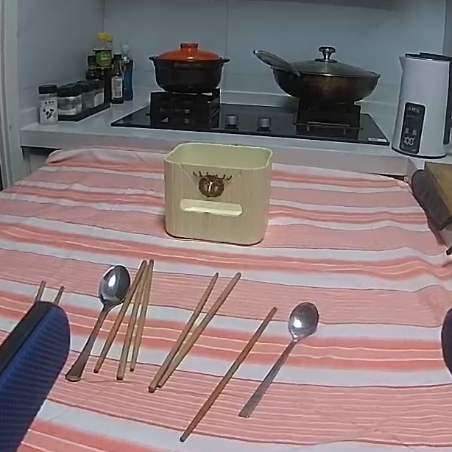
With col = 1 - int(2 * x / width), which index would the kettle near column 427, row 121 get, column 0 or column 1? column 0
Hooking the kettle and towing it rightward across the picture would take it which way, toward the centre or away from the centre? away from the centre
